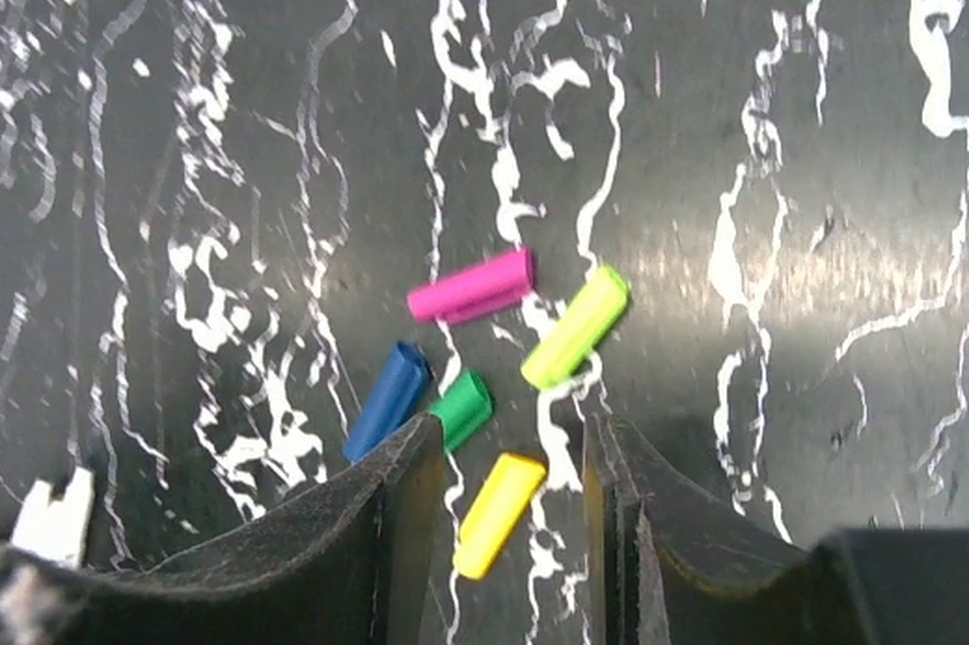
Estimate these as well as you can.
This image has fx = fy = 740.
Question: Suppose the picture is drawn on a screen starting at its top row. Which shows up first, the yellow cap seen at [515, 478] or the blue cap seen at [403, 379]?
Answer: The blue cap.

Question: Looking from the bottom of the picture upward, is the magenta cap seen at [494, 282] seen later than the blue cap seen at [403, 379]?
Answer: Yes.

